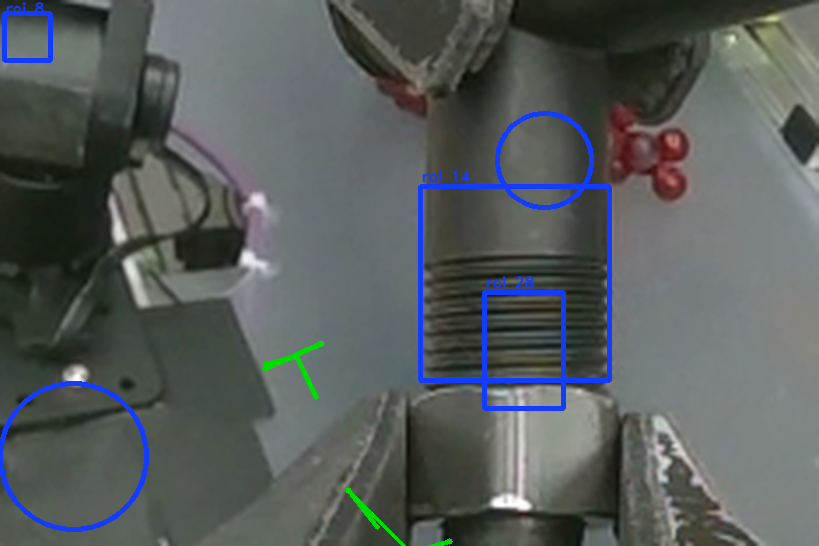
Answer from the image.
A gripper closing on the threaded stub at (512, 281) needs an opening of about 1.3 cm.
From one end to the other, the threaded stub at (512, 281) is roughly 1.8 cm.
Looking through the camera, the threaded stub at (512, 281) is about 13.4 cm away.
